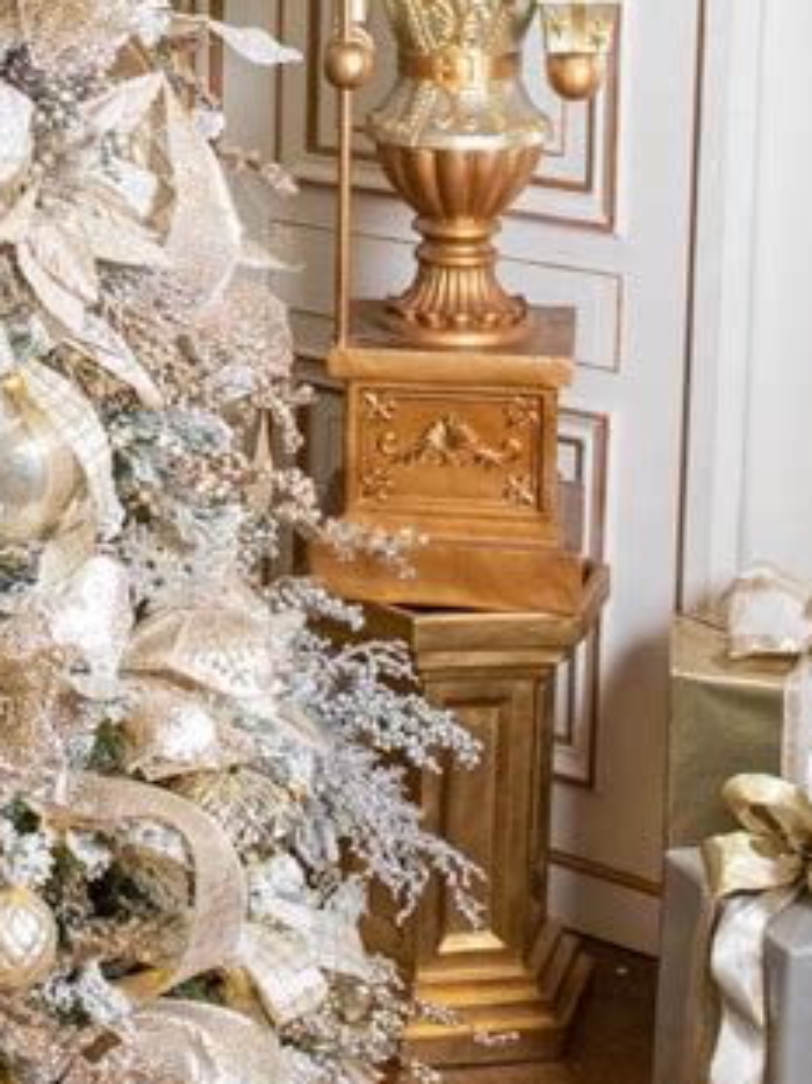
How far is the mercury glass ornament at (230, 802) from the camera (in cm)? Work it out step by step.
Edges: (189, 774), (272, 853)
Real span ≈ 9.4 cm
Span in pixels = √((272 − 189)² + (853 − 774)²) = 115 px
Focal length ≈ 2680 px
Depth = focal length × real span ÷ span in pixels = 2680 × 9.4 ÷ 115 = 219.1 cm
